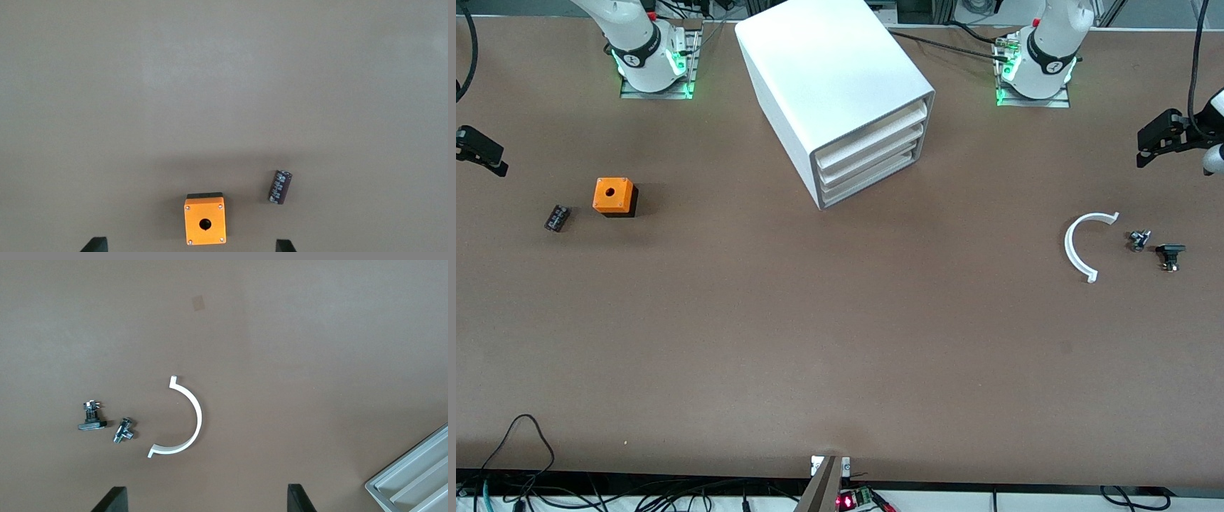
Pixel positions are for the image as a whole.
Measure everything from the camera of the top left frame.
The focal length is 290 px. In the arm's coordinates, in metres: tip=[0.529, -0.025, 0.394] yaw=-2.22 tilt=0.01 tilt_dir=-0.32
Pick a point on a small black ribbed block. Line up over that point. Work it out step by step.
Small black ribbed block: pixel (280, 187)
Where the gripper would land: (206, 151)
Offset right in the image ~ 0.138 m
Offset up in the image ~ -0.066 m
Image right, in the arm's axes = (cos(yaw), sin(yaw)) = (cos(-2.22), sin(-2.22)) = (-0.605, -0.797)
Image up, in the arm's axes = (-sin(yaw), cos(yaw)) = (0.797, -0.605)
Move = offset right * image right + offset up * image up = 0.138 * (-0.605, -0.797) + (-0.066) * (0.797, -0.605) = (-0.136, -0.070) m
New position = tip + move = (0.529, -0.025) + (-0.136, -0.070) = (0.393, -0.095) m
Distance to move = sqrt((-0.136)**2 + (-0.070)**2) = 0.153 m
Lined up before moving (within 0.02 m)? 0.153 >= 0.02, so no
